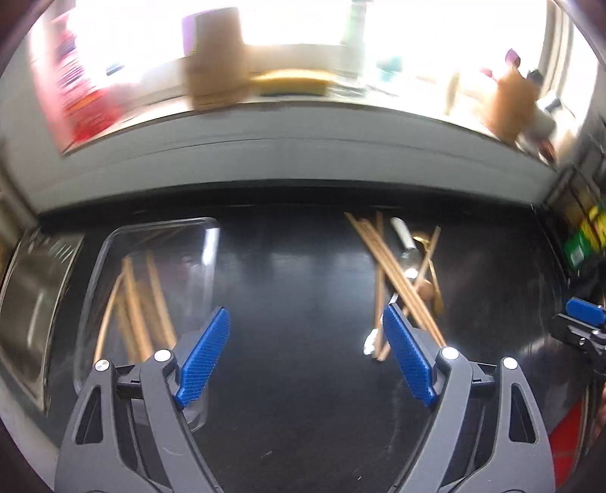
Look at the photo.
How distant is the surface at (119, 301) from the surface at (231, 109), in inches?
roughly 12.2 inches
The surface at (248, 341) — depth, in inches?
roughly 9.7 inches
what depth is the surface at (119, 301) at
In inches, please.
roughly 10.0 inches
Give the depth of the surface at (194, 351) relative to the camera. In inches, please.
roughly 3.0 inches
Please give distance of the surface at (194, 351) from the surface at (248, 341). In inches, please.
roughly 7.3 inches
